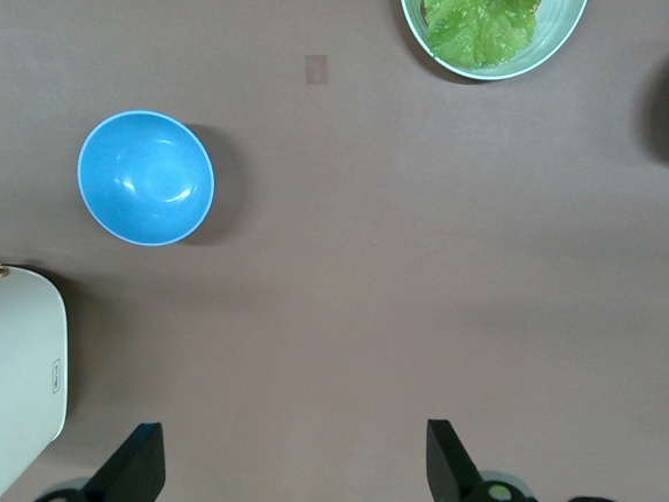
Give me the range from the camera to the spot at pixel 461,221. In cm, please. Approximately 52.8 cm.
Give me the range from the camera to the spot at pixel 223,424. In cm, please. Approximately 57.1 cm.
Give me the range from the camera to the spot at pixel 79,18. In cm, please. Approximately 45.4 cm.
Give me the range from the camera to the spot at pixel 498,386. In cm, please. Approximately 58.2 cm.
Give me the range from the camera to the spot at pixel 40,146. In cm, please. Approximately 48.0 cm.
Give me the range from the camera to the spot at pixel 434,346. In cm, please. Approximately 56.3 cm.
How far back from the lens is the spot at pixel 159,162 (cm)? Approximately 48.8 cm.
